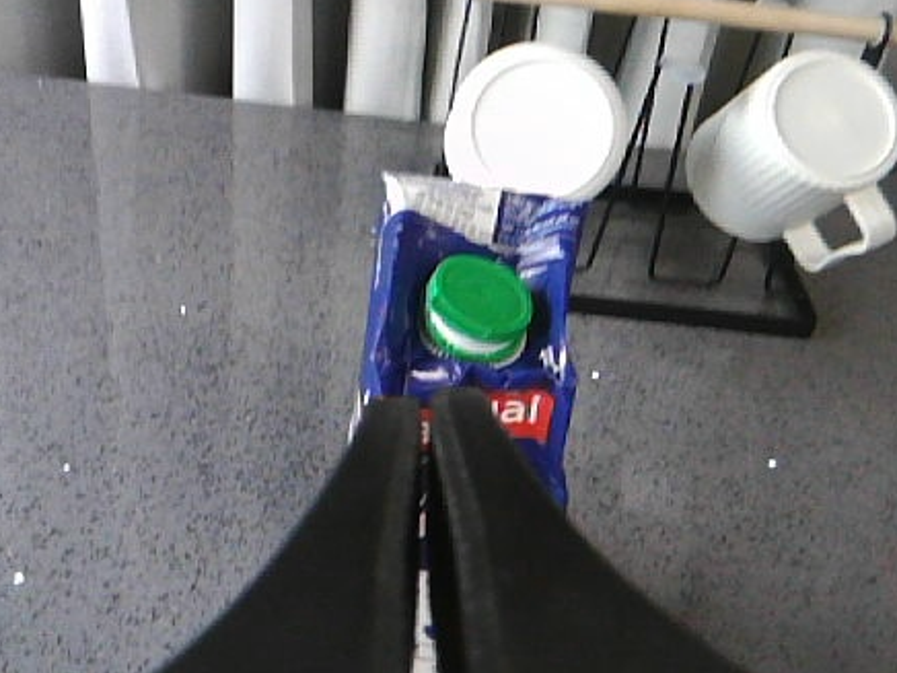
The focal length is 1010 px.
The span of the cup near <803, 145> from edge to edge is 11 centimetres.
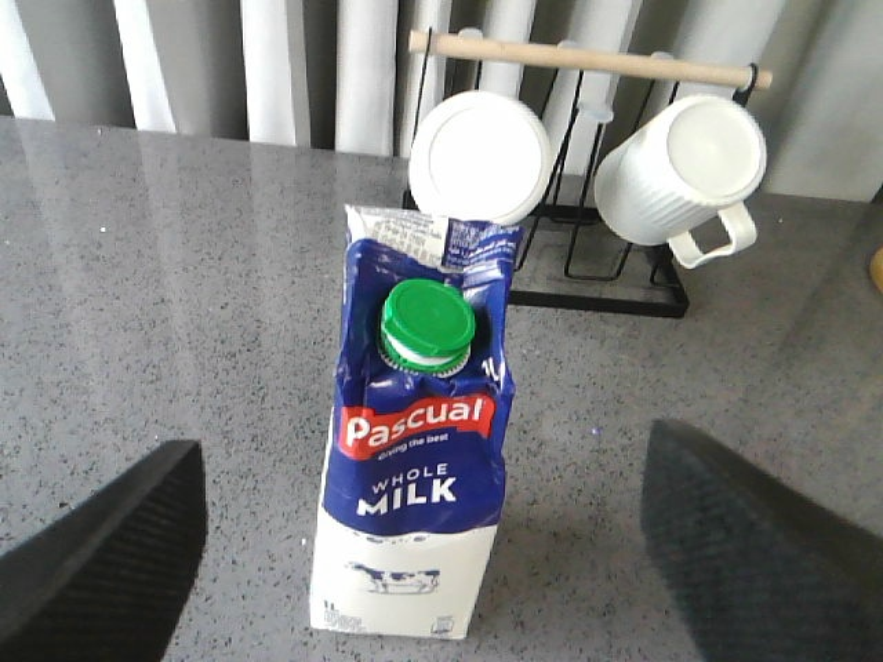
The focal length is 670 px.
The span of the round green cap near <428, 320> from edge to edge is 3 centimetres.
